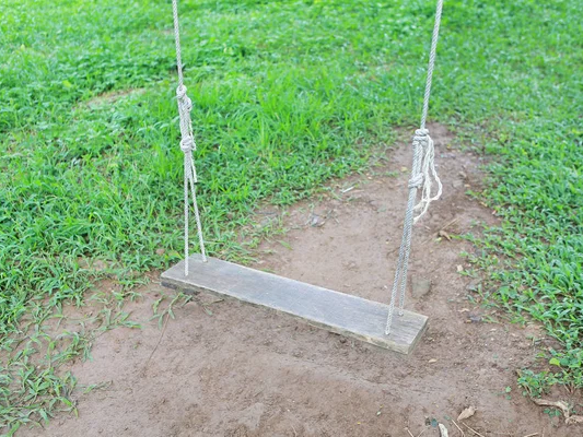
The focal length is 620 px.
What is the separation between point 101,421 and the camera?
259cm

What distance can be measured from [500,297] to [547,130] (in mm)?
2004

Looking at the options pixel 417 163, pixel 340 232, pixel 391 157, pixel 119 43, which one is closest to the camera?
pixel 417 163

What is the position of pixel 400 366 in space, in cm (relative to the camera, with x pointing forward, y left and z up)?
(288, -51, -69)

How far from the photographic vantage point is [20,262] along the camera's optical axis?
10.8 feet

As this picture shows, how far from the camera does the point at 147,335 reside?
3.02 metres

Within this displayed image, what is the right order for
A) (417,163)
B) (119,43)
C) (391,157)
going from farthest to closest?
(119,43)
(391,157)
(417,163)

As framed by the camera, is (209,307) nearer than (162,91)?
Yes

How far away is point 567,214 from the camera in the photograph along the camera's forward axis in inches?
145

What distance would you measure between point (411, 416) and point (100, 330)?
1527 millimetres

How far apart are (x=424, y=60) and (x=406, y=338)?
393cm

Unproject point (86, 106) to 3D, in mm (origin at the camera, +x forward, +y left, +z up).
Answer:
(4749, 1558, 854)

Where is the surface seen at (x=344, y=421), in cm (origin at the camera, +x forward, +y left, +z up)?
(260, -22, -85)

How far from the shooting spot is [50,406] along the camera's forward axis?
2.64 m

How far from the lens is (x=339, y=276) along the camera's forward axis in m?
3.43

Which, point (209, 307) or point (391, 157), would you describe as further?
point (391, 157)

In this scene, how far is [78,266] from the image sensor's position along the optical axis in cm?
336

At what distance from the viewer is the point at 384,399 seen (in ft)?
8.81

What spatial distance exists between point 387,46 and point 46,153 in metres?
3.44

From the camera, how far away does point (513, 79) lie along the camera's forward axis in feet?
18.3

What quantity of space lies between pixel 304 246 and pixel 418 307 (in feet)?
2.60

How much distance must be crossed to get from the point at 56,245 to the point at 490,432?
7.89 ft
